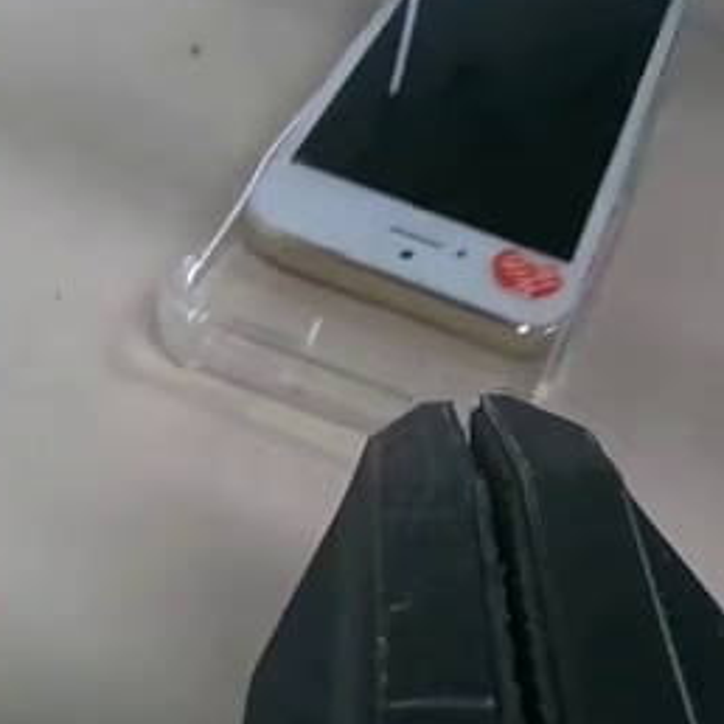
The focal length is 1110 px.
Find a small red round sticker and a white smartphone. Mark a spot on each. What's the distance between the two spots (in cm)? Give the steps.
Small red round sticker: pixel (526, 276), depth ≈ 17.3 cm
White smartphone: pixel (453, 178), depth ≈ 18.7 cm
Offset across the image ≈ 2.1 cm
Depth offset = 18.7 − 17.3 = 1.4 cm
Distance = √(offset across the image² + depth offset²) = √(2.1² + 1.4²) = 2.5 cm
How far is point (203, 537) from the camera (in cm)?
13.7
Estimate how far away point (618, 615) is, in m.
0.07
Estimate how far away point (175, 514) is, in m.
0.14
